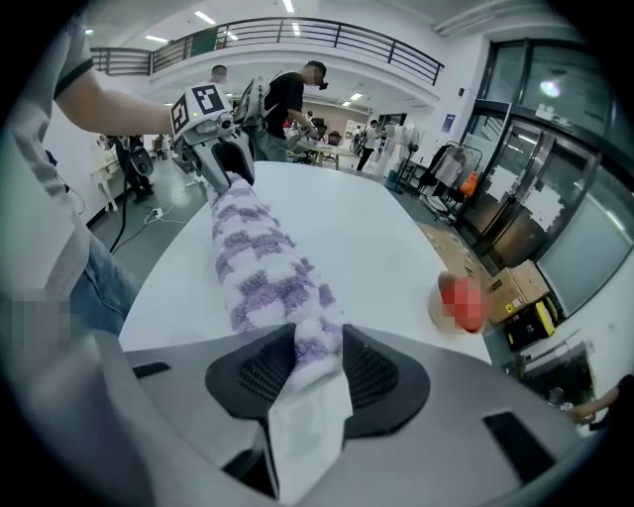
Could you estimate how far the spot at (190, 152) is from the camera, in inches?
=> 7
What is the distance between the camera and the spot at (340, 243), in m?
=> 0.32
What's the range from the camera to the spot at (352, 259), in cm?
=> 29
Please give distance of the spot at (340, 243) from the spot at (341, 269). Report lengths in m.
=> 0.07
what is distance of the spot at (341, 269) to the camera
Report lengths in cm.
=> 27
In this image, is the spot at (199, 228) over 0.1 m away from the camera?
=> yes
